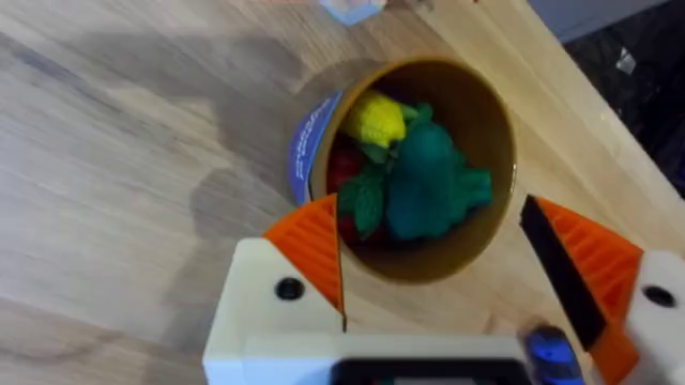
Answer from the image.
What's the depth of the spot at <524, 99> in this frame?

38.4 cm

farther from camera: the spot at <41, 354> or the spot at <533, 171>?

the spot at <533, 171>

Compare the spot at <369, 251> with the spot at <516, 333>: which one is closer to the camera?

the spot at <369, 251>

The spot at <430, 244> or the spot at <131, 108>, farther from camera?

the spot at <430, 244>

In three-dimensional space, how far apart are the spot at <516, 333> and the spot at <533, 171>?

18.4 cm

